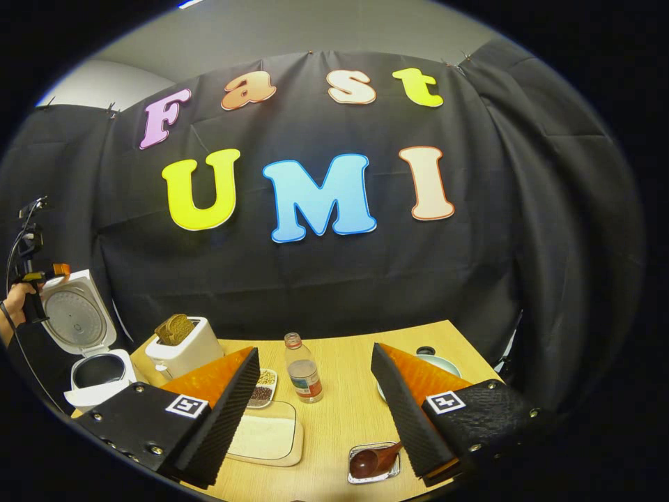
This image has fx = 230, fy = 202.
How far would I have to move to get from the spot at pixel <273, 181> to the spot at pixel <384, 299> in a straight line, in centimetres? roughly 58.6 centimetres
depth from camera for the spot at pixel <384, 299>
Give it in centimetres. roughly 75.7 centimetres
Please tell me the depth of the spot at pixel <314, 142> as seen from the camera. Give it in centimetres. roughly 68.4 centimetres
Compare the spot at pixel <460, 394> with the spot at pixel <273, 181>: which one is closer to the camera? the spot at pixel <460, 394>
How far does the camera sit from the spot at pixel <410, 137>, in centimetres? roughly 69.1 centimetres
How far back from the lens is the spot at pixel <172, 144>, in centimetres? roughly 61.8 centimetres
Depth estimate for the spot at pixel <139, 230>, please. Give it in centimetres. roughly 63.4 centimetres
